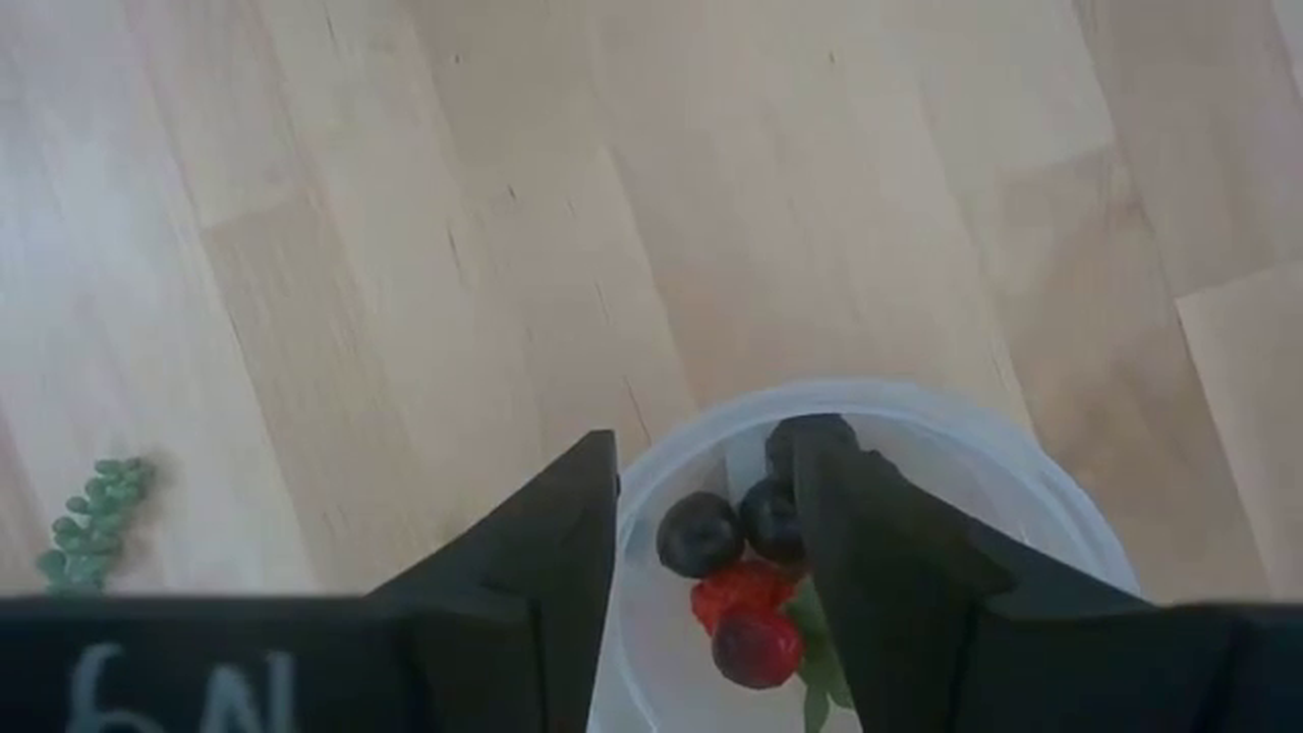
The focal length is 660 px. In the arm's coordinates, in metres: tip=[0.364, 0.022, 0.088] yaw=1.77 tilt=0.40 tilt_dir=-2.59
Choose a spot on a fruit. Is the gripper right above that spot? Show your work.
Fruit: at (699, 532)
Spot straight below the gripper: (732, 428)
Offset right in the picture ≈ -0.008 m
Offset up in the picture ≈ -0.027 m
Picture right, in the arm's axes = (cos(yaw), sin(yaw)) = (cos(1.77), sin(1.77)) = (-0.198, 0.980)
Picture up, in the arm's axes = (-sin(yaw), cos(yaw)) = (-0.980, -0.198)
Move = offset right × picture right + offset up × picture up = -0.008 × (-0.198, 0.980) + (-0.027) × (-0.980, -0.198) = (0.028, -0.002) m
Target = tip + move = (0.364, 0.022) + (0.028, -0.002) = (0.392, 0.020) m
Distance to move = √(0.028² + (-0.002)²) = 0.028 m
Lined up (within 0.02 m)? 0.028 ≥ 0.02, so no
